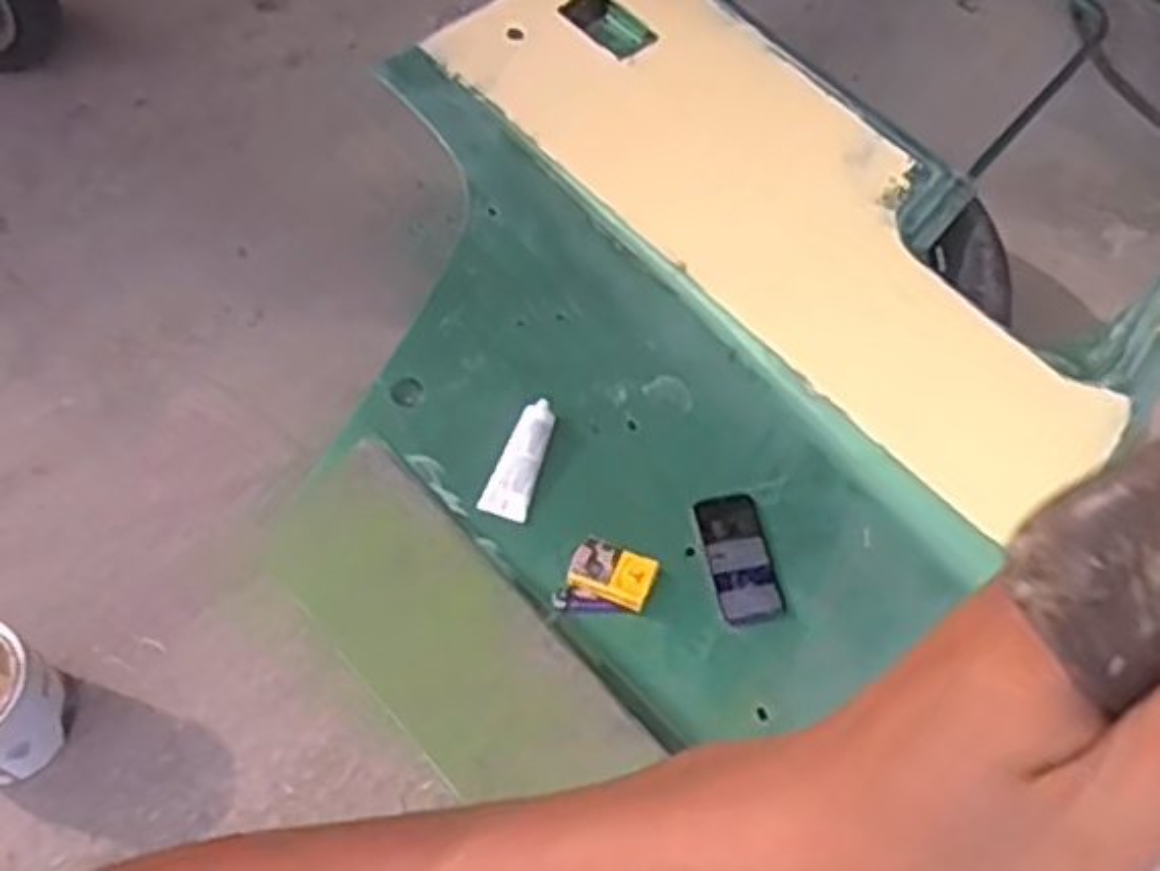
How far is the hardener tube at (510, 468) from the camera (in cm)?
130.3
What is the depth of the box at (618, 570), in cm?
124.7
